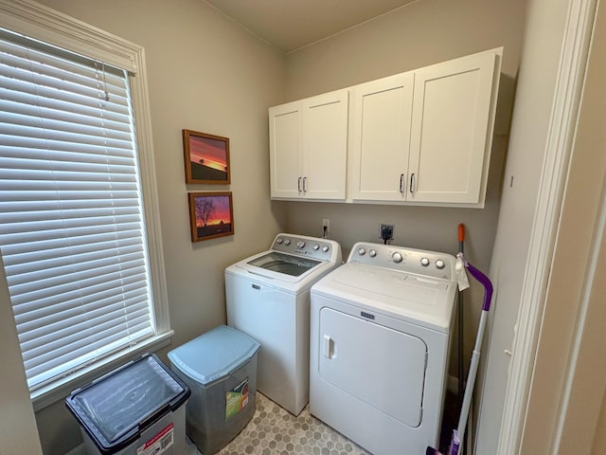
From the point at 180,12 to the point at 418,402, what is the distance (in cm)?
268

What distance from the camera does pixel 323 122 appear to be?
5.85 feet

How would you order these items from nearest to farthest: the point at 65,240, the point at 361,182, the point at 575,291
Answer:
1. the point at 575,291
2. the point at 65,240
3. the point at 361,182

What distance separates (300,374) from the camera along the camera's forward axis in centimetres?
158

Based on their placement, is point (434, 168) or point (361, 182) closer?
point (434, 168)

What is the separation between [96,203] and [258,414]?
1727mm

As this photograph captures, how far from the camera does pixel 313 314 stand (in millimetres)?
1460

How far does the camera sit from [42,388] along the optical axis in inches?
44.8

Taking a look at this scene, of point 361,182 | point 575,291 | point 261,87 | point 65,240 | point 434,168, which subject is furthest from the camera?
point 261,87

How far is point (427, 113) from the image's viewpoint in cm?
140

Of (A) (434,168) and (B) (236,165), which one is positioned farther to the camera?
(B) (236,165)

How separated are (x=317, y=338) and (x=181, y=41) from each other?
2.13m

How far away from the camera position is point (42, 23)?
1009 millimetres

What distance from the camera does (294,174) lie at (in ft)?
6.60

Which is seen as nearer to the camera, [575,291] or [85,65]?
[575,291]

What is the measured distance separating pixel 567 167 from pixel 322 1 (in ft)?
6.39

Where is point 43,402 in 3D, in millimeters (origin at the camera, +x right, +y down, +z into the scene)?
(-1276, 858, 1130)

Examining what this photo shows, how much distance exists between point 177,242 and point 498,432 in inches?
70.4

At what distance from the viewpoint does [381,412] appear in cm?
130

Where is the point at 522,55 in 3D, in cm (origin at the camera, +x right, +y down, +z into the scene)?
(117, -92, 123)

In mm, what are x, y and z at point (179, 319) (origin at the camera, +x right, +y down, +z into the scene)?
(-902, 674, 1680)

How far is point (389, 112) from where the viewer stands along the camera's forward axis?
152 cm

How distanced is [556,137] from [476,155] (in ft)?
3.45
